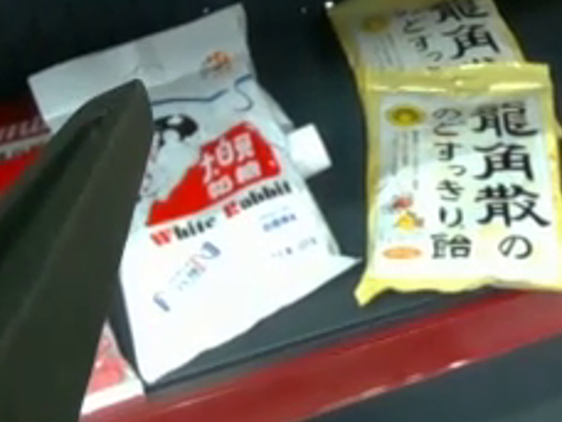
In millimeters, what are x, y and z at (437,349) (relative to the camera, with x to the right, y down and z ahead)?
(95, 84, 492)

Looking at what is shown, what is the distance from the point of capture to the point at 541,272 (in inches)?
18.32

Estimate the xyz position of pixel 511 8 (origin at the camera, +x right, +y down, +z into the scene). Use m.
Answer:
(0.191, -0.168, 0.650)

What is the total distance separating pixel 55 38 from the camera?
63.2 centimetres

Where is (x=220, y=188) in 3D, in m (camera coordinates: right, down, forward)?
(-0.036, -0.014, 0.510)

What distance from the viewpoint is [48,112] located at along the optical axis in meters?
0.548

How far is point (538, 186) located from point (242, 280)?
192 millimetres

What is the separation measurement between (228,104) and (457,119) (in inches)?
6.06

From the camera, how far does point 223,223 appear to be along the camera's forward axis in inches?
19.69

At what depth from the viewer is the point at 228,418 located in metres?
0.488

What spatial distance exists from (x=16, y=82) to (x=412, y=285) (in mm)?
358

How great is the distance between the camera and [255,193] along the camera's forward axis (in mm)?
507

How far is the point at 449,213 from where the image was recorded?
496mm

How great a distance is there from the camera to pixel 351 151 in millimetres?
561

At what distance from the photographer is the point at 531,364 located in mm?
869

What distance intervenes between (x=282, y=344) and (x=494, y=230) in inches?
5.61
